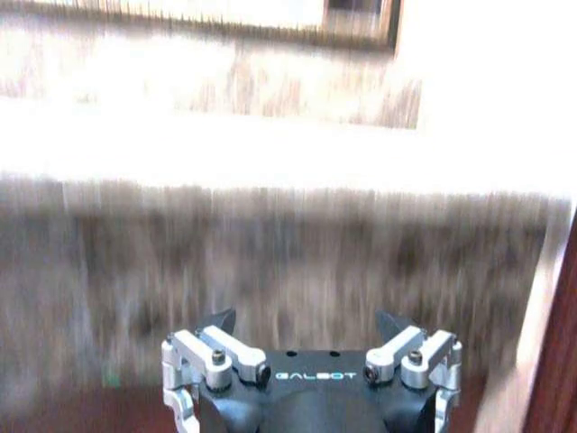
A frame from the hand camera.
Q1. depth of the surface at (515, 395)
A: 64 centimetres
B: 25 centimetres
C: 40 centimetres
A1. C: 40 centimetres

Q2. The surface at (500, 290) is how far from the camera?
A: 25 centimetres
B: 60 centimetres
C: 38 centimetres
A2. C: 38 centimetres

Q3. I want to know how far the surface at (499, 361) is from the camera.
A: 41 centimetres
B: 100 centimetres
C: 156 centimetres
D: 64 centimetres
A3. A: 41 centimetres

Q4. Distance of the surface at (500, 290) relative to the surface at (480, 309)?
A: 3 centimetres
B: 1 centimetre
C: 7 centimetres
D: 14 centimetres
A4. A: 3 centimetres

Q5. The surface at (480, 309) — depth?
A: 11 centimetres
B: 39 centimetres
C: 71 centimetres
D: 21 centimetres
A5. B: 39 centimetres

